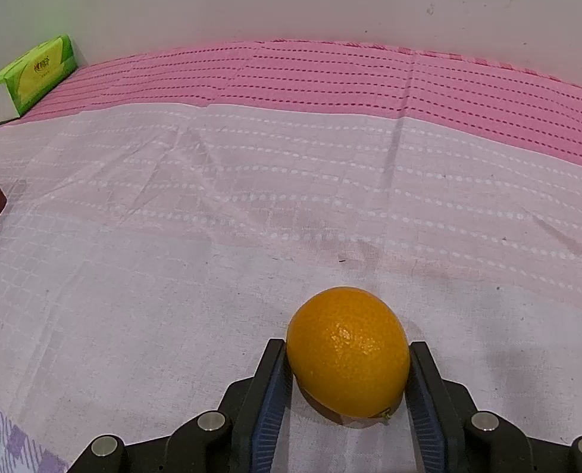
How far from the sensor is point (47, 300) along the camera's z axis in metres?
0.15

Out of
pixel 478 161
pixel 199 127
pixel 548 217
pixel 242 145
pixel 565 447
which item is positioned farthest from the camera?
pixel 199 127

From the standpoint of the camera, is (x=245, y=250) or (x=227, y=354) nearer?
(x=227, y=354)

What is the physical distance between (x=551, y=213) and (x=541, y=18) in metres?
0.24

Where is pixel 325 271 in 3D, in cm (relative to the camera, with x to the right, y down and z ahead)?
(1.4, 1.4, 14.8)

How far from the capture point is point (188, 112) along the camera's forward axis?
261 mm

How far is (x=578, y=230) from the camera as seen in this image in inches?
5.78

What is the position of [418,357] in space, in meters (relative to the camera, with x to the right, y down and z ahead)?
(0.037, 0.036, 0.100)

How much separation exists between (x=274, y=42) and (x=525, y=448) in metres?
0.38

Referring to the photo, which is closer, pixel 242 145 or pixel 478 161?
pixel 478 161

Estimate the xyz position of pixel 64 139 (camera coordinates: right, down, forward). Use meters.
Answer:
(-0.203, -0.086, 0.272)

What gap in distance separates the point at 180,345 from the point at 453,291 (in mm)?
109

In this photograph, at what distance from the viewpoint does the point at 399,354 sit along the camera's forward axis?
98mm

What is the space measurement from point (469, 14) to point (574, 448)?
0.35 metres

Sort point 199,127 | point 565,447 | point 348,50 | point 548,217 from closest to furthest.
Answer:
point 565,447
point 548,217
point 199,127
point 348,50

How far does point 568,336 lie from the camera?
111mm

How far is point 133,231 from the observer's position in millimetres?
179

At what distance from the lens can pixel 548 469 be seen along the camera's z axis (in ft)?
0.17

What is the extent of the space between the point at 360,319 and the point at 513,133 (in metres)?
0.19

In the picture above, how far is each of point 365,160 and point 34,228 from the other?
0.688 feet

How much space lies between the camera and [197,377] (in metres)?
0.12

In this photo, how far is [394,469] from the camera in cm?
9.2
